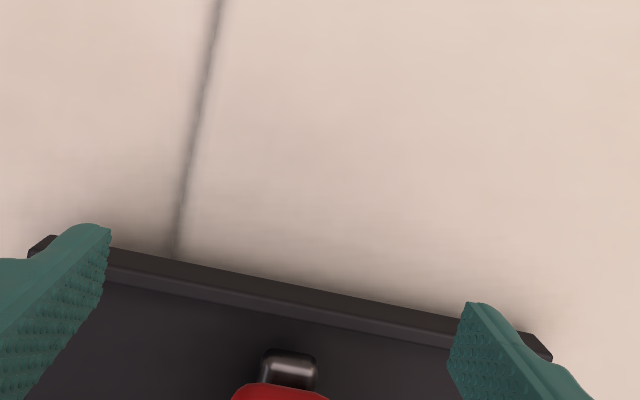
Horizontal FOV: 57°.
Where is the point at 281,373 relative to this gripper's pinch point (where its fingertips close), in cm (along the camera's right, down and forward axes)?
(-0.5, 3.8, 5.1)

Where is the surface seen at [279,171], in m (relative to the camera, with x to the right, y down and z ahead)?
(-0.017, -0.012, 0.252)

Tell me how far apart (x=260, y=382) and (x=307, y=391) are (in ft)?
0.069

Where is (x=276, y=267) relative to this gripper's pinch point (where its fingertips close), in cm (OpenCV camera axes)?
(-0.9, -0.1, 8.0)

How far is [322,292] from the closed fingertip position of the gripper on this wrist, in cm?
7.4

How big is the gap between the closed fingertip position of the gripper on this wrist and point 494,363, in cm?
6.4

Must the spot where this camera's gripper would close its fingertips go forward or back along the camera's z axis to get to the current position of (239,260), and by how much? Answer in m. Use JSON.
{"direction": "forward", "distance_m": 0.078}

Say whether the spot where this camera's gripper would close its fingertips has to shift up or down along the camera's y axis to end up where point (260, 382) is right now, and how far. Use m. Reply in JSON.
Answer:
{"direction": "down", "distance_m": 0.042}

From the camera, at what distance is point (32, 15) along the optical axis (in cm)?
24.4

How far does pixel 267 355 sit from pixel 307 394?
2.4cm

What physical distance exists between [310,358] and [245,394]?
3.5 cm

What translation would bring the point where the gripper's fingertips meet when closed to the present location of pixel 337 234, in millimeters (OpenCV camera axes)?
(18, -16, 77)

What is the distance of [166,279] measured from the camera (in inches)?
9.12

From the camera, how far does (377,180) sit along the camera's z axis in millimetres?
255

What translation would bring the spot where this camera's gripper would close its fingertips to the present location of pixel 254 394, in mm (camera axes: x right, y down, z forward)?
(-14, 40, 33)

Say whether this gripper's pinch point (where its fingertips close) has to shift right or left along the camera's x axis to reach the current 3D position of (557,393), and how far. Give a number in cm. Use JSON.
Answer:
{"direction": "right", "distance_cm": 6.5}

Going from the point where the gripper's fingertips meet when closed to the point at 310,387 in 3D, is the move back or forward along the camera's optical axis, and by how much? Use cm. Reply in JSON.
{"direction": "forward", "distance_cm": 5.4}

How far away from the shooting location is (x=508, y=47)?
244 millimetres

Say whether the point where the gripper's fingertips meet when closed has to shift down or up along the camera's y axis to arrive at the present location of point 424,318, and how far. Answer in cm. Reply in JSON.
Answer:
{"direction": "down", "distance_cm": 2.0}

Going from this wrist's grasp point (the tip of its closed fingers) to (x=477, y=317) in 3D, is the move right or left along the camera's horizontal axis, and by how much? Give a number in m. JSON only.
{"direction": "right", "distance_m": 0.057}
